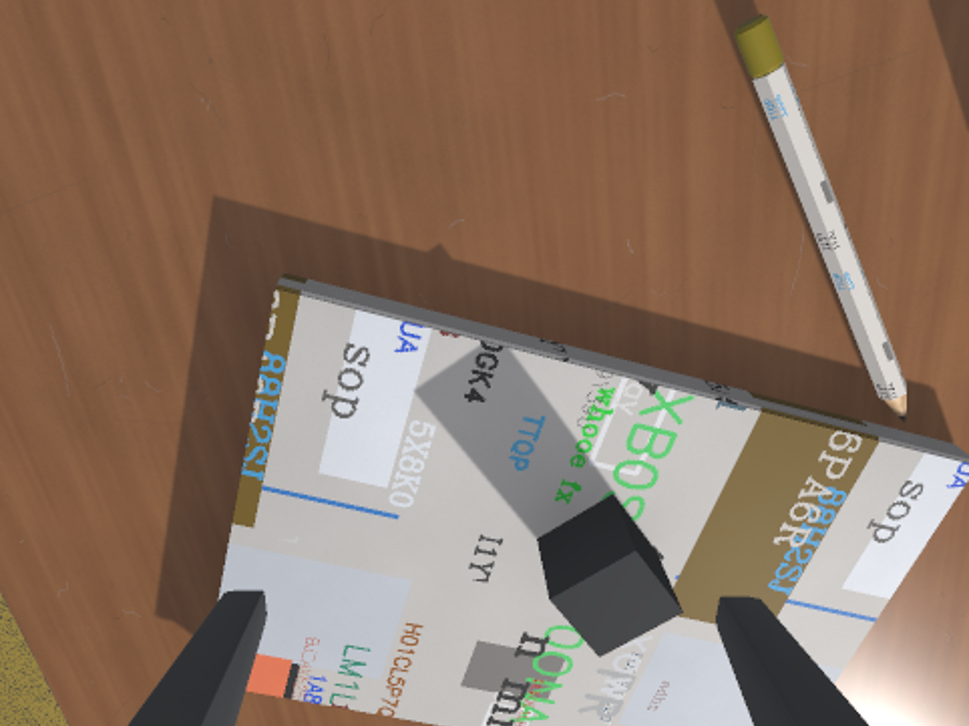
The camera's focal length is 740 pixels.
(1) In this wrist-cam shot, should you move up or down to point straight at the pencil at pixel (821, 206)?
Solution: up
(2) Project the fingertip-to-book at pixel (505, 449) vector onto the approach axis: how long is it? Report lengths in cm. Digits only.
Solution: 7.5
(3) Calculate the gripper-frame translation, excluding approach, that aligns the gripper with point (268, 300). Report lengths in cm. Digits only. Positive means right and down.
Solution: [-5.8, -3.2]
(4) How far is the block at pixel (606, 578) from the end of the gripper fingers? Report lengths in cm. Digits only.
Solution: 6.8
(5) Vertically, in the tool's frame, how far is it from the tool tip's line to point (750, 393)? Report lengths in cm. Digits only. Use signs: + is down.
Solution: -0.4
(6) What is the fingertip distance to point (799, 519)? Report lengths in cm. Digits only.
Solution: 12.8
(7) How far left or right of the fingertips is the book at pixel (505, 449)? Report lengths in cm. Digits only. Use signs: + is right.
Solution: 0.7
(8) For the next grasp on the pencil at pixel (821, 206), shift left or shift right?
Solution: right
